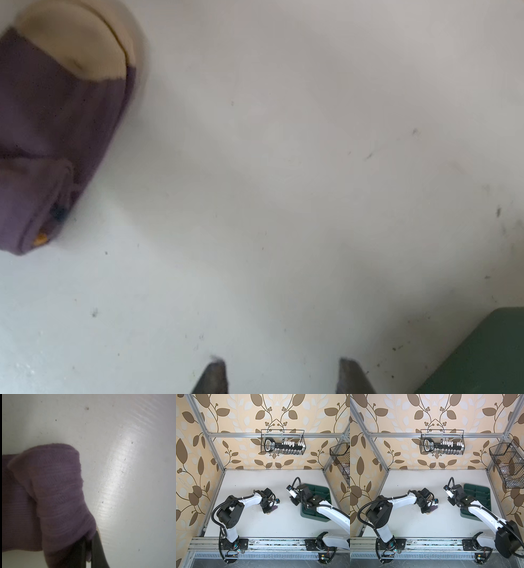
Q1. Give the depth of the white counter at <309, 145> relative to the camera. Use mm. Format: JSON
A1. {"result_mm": 272}

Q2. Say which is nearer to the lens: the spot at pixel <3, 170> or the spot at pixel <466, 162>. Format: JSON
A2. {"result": "spot at pixel <3, 170>"}

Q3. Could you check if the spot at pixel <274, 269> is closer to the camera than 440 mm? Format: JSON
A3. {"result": true}

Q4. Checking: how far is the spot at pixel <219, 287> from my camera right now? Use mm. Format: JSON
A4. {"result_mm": 237}

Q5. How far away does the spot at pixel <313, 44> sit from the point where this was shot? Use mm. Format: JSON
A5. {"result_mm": 292}

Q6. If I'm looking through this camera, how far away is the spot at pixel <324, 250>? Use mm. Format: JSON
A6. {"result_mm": 257}

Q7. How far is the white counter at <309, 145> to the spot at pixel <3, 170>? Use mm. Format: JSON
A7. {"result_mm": 194}

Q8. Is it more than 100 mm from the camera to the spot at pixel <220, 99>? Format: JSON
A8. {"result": true}

